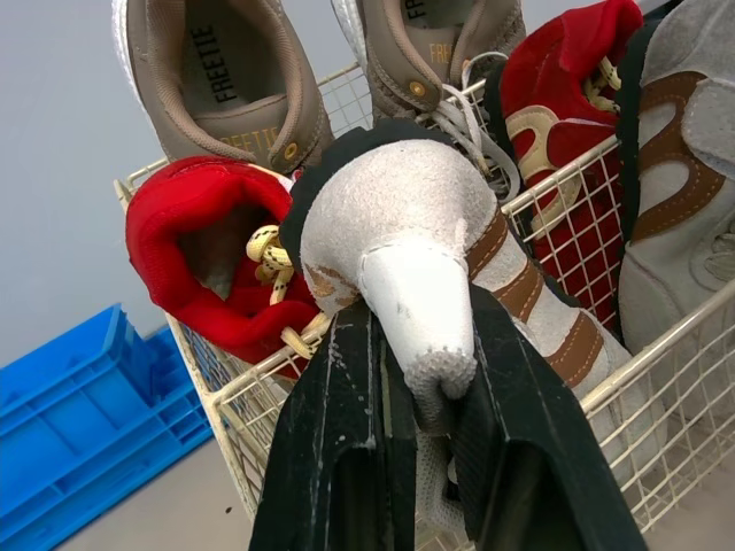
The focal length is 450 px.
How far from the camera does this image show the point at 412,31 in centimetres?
24.2

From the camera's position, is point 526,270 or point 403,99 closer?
point 526,270

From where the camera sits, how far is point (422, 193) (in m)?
0.080

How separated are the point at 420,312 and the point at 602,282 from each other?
195 millimetres

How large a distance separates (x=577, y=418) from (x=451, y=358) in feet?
0.060

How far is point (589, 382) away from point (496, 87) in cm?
15.8

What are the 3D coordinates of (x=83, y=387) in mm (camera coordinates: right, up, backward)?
(-256, -105, -392)

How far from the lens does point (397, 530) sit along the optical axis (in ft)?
0.200

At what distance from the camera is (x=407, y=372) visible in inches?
2.52

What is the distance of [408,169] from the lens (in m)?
0.084

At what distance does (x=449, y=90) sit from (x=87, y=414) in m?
0.402

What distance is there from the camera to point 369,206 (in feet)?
0.261

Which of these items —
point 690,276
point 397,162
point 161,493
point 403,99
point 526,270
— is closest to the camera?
point 397,162

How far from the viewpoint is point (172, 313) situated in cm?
14.7

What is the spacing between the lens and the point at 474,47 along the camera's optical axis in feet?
0.831

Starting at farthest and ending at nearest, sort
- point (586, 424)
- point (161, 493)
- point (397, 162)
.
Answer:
1. point (161, 493)
2. point (397, 162)
3. point (586, 424)

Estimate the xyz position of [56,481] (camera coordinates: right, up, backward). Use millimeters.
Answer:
(-279, -188, -390)

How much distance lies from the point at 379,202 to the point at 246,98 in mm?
171

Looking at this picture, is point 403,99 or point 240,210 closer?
point 240,210

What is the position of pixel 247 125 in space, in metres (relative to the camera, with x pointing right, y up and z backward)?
(-0.057, 0.065, -0.205)

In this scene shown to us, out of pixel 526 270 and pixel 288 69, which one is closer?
pixel 526 270

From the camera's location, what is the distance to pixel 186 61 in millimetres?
205

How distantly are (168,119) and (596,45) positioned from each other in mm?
187
